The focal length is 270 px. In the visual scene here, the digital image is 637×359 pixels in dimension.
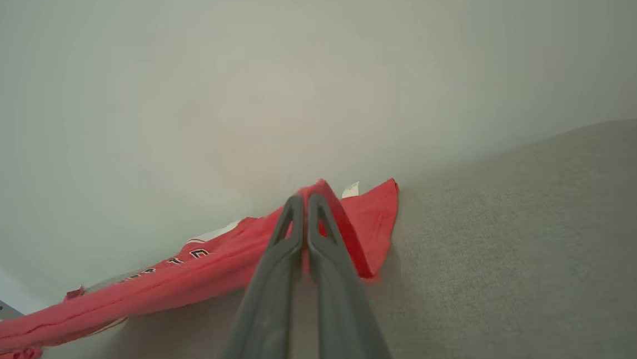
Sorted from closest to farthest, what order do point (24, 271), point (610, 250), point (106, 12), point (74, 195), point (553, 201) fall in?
1. point (610, 250)
2. point (553, 201)
3. point (106, 12)
4. point (74, 195)
5. point (24, 271)

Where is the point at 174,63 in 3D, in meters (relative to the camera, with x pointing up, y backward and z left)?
(0.193, -0.457, 0.239)

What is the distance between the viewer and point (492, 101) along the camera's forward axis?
1.369ft

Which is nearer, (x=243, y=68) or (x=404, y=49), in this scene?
(x=404, y=49)

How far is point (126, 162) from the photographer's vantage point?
0.57m

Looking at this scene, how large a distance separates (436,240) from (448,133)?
251 millimetres

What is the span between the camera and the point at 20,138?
1.889ft

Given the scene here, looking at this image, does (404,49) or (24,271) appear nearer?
(404,49)

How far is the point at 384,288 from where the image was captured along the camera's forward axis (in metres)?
0.24

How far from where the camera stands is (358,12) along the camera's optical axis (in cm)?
38.9

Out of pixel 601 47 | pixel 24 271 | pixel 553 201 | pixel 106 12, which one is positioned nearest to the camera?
pixel 553 201

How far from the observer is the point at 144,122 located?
0.52 metres

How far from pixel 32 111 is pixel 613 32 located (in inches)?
39.62

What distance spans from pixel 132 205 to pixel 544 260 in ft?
2.44

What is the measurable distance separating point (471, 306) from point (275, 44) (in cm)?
41.6

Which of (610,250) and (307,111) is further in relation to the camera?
(307,111)

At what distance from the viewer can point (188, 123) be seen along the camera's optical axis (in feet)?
1.65

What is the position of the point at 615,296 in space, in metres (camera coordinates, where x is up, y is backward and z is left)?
(-0.075, -0.161, -0.192)

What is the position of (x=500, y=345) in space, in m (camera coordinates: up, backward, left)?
(-0.108, -0.167, -0.119)

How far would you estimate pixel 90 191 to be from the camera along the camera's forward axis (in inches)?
24.43

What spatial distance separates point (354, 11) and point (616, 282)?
402 mm

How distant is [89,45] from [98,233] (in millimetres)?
477

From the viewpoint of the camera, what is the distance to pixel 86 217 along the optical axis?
66.7cm
